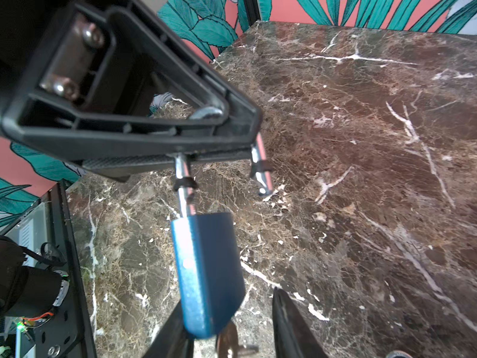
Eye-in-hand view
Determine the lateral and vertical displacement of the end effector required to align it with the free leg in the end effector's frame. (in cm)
1.2 to the right / 5.7 up

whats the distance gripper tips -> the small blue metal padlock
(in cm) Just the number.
3.9

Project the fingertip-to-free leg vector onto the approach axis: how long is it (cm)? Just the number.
0.7

